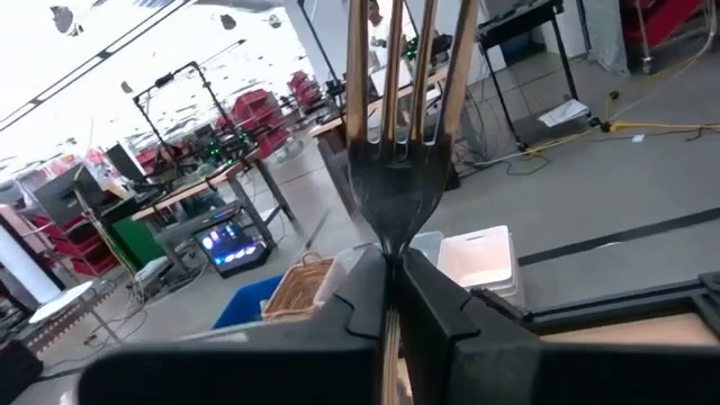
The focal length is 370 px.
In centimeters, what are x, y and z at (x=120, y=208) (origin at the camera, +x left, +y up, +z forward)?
(243.5, -9.2, 371.8)

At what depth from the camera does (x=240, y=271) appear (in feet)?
10.819

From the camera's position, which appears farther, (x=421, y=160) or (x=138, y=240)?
(x=138, y=240)

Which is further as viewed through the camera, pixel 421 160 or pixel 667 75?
pixel 667 75

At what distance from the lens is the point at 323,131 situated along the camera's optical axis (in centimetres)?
299.6

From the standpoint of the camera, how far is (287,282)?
7.197 ft

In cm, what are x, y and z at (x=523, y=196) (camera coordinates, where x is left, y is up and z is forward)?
(-104.1, 2.2, 230.6)

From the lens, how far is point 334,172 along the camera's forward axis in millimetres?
3242

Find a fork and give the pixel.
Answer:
(394,102)

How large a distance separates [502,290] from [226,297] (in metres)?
2.301

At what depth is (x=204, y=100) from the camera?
3894 mm

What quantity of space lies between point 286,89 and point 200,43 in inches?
44.59

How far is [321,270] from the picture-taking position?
2215mm

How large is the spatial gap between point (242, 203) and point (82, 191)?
5.728 feet

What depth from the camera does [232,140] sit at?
12.141 ft

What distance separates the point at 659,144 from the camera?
83.81 inches

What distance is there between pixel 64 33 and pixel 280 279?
140.68 inches

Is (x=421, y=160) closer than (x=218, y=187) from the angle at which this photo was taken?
Yes
